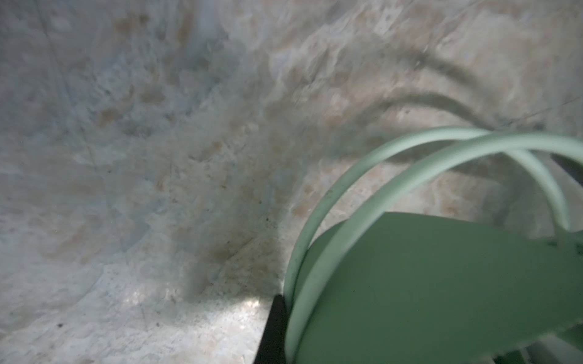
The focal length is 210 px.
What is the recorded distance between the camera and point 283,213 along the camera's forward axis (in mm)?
104

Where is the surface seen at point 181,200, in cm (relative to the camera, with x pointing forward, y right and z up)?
(9.0, -4.9, -0.8)

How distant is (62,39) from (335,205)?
128 millimetres

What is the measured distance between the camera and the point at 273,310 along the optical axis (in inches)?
2.97

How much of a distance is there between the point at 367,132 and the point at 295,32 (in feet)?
0.189

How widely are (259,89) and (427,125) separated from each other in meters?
0.097

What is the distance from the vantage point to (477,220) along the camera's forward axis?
0.141 m

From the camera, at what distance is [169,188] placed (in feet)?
0.291

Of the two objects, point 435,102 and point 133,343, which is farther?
point 435,102

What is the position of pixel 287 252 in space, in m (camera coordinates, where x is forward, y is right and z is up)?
(0.107, -0.002, -0.034)

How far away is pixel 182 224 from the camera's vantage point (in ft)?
0.300

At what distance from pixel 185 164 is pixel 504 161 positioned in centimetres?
19.6

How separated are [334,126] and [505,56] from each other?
12.2 cm

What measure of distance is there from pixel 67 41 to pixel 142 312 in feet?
0.346

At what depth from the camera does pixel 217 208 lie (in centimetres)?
9.5

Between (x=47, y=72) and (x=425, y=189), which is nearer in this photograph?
(x=47, y=72)

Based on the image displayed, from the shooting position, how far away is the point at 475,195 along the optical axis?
138 millimetres

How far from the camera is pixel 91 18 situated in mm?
76

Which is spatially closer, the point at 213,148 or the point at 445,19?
the point at 213,148

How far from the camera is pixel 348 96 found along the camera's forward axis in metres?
0.106

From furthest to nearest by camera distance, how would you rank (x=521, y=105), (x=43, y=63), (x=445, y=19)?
1. (x=521, y=105)
2. (x=445, y=19)
3. (x=43, y=63)

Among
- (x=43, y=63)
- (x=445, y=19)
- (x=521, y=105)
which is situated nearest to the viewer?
(x=43, y=63)

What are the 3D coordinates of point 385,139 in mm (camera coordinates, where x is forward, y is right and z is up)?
(115, 52, 22)
